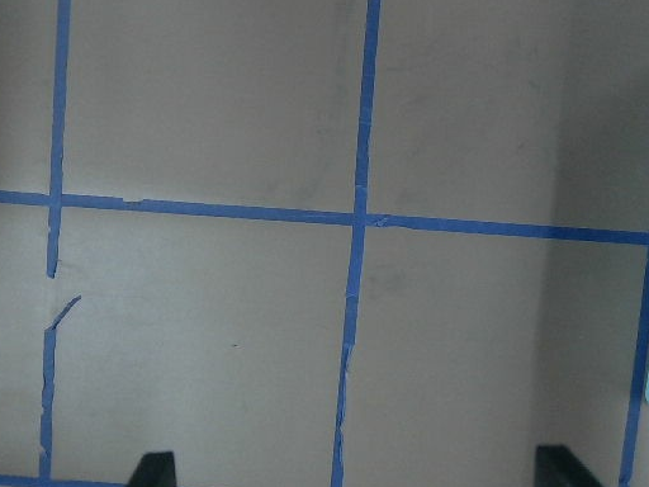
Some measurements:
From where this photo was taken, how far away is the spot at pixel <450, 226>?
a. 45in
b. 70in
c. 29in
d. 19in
d. 19in
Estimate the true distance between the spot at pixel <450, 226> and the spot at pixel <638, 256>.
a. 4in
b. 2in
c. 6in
c. 6in
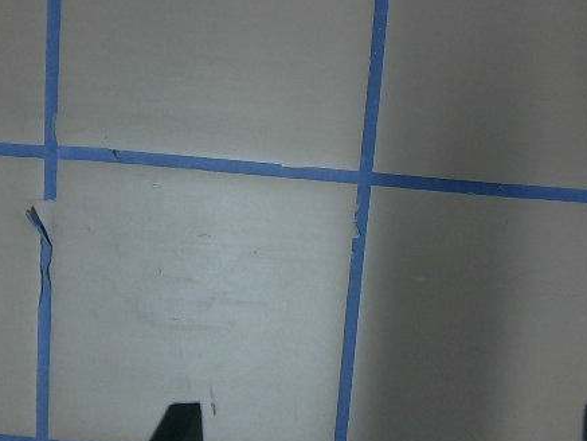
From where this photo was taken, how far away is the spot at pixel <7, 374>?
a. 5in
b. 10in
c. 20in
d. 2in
c. 20in
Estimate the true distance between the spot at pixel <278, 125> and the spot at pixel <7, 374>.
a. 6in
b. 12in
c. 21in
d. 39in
b. 12in
